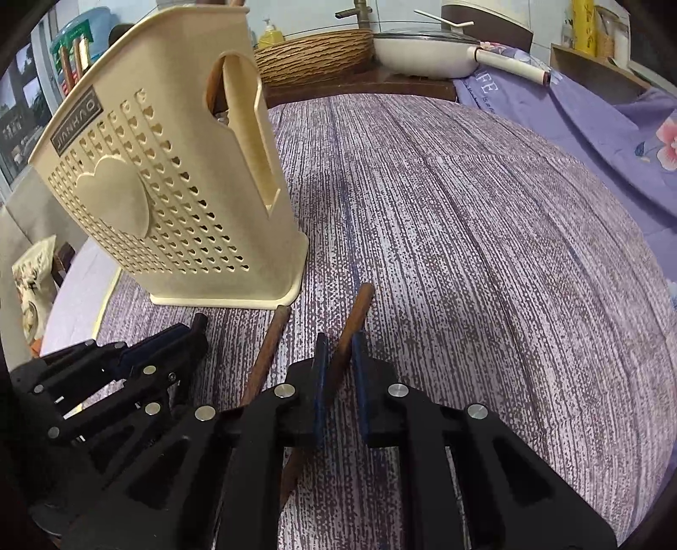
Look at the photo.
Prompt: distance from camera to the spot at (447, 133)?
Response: 0.261 metres, roughly.

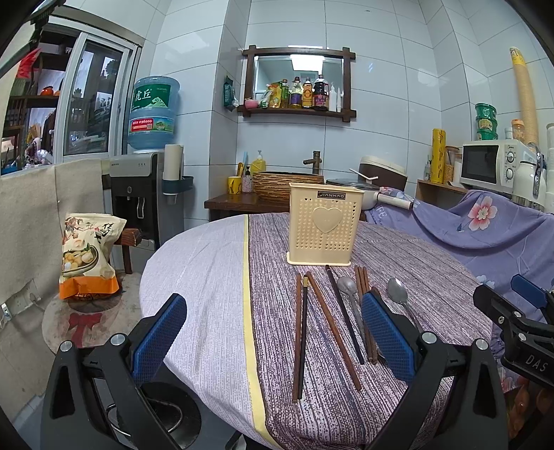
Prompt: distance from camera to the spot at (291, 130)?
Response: 1.336 metres, roughly.

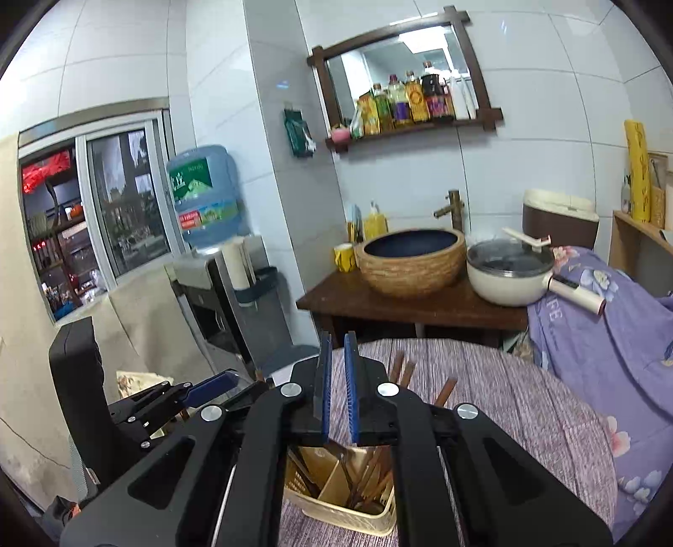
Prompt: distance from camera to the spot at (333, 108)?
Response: 1.021 metres, roughly.

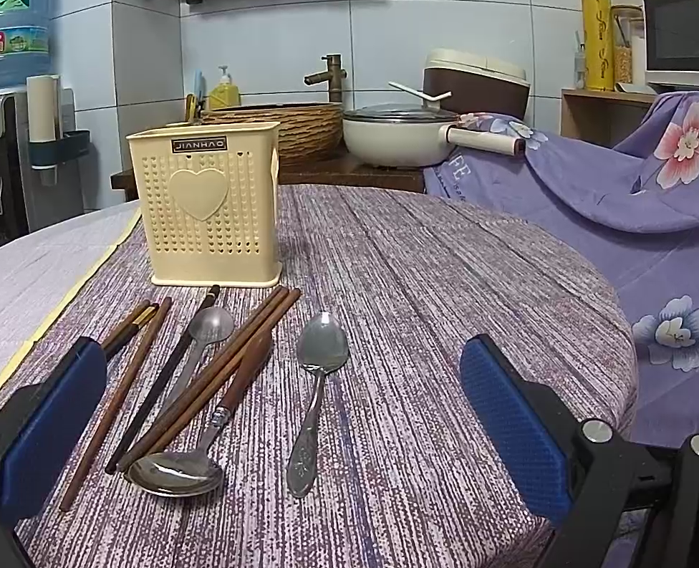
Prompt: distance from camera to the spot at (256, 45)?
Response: 1.252 metres, roughly.

